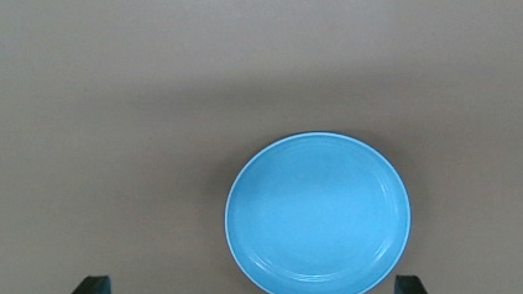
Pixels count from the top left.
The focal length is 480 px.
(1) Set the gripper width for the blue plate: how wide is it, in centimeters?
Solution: 19.5
